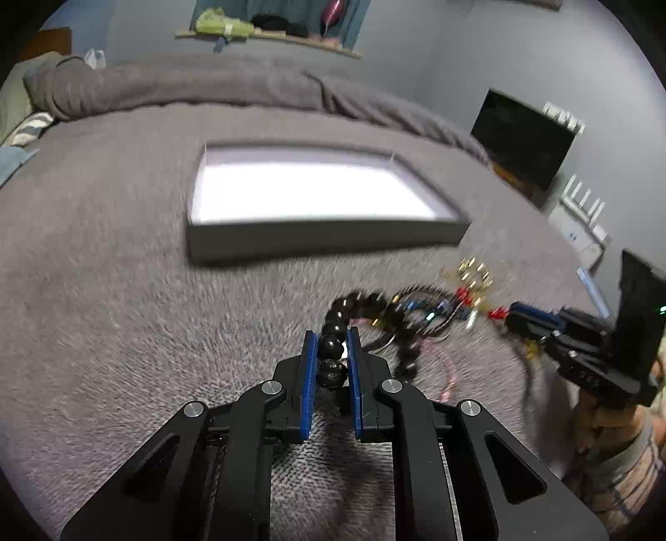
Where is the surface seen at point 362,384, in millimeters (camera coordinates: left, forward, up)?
(-10, 80, -37)

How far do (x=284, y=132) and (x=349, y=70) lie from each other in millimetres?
2072

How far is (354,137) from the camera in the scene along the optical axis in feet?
1.679

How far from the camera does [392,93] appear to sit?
2.033 m

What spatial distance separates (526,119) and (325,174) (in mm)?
1596

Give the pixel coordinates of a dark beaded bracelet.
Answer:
(337, 321)

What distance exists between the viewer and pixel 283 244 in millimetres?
190

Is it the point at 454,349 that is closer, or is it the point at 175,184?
the point at 454,349

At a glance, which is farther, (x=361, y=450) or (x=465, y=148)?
(x=465, y=148)

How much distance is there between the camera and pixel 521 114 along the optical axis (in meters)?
1.027

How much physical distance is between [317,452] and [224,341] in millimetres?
79

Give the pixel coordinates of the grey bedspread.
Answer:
(104,291)

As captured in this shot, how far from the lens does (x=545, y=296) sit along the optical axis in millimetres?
259

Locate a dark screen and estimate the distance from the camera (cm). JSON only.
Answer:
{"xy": [525, 146], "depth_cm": 108.1}

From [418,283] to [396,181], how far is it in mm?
221

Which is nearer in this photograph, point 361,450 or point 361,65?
point 361,450

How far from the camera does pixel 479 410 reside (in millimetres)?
63

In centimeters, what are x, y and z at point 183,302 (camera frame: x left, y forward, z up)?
(9.8, 14.7, -1.9)

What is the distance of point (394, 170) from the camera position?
1.252 feet

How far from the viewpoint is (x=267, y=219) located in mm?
168
